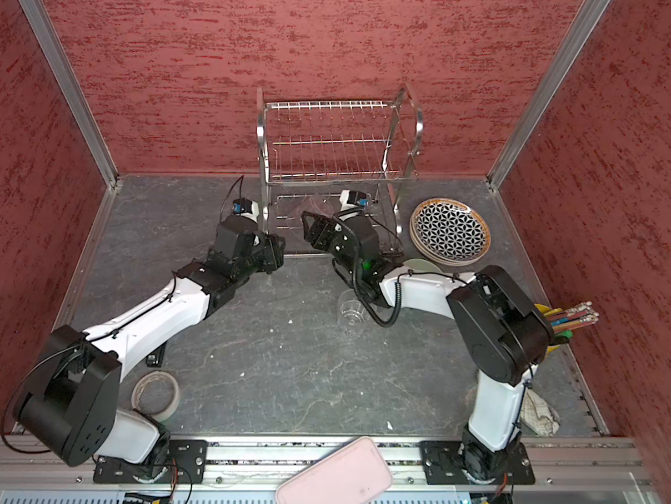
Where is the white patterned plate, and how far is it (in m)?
(439, 227), 1.090 m
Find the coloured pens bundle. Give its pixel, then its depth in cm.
(585, 309), 77.3 cm
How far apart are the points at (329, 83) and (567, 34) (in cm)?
55.0
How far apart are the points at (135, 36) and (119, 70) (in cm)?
10.9
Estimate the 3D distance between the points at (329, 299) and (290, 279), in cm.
10.9
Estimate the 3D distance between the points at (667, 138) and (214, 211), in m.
0.995
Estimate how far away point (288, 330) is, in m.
0.929
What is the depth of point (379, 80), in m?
1.007
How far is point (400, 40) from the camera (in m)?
0.923
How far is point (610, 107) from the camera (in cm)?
83.8
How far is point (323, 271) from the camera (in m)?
1.026
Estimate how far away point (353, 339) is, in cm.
92.3
